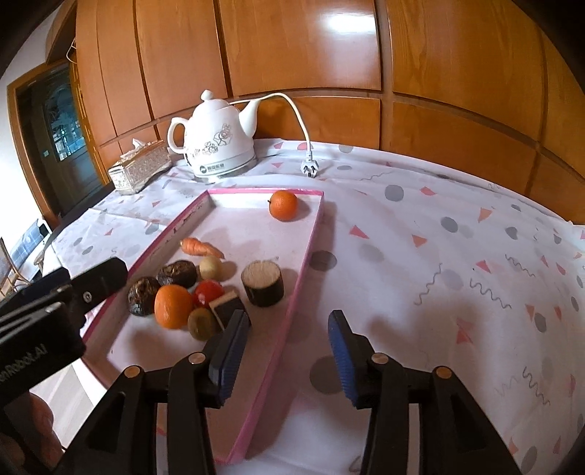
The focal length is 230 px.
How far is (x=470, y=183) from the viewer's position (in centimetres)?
33.3

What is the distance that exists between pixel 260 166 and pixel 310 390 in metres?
0.428

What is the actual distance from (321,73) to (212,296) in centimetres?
46.6

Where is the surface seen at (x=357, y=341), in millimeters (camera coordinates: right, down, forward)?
(30, 37, 88)

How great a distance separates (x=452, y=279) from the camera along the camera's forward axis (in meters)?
0.201

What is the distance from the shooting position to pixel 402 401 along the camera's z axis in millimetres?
52

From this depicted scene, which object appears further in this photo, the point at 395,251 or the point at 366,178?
the point at 366,178

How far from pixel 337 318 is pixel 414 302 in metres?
0.124

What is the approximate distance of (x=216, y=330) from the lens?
16.7cm

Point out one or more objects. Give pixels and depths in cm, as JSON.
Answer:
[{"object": "potato", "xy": [210, 268], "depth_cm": 20.7}, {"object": "cut dark cylinder", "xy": [262, 283], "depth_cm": 18.0}, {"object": "kiwi", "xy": [202, 323], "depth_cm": 16.2}, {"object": "white kettle", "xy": [218, 141], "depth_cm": 37.8}, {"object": "small tomato", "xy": [208, 292], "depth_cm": 18.3}, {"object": "patterned tablecloth", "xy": [457, 274], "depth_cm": 20.5}]

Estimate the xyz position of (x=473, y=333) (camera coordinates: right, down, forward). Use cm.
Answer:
(17.7, 7.5, 15.0)

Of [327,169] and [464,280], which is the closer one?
[464,280]

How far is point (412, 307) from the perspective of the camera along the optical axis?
0.182 m

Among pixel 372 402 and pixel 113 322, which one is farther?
pixel 113 322

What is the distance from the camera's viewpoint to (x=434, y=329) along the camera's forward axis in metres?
0.163

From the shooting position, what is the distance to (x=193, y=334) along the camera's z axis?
16.3 cm

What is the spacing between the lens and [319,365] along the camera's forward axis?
15.4 cm

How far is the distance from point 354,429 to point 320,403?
1.26 inches
